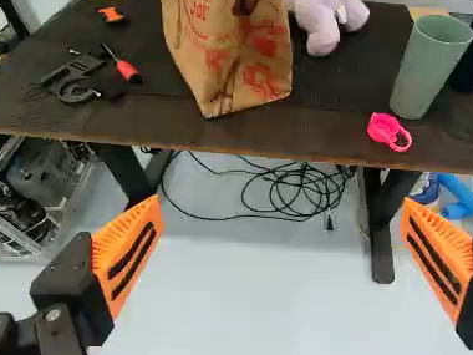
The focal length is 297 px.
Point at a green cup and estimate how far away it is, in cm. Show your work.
Location: (428, 70)
Edges: (405, 52), (447, 78)
Size in pixels = √((447 - 405)² + (78 - 52)²) = 49 px
Real size ≈ 8.0 cm
Depth = focal length · real size / size in pixels = 297 · 8.0 / 49 = 48.5 cm
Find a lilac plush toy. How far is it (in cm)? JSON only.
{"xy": [320, 0], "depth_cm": 65.2}
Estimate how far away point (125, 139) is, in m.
0.509
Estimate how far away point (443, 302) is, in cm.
13.3
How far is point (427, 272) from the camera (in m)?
0.149
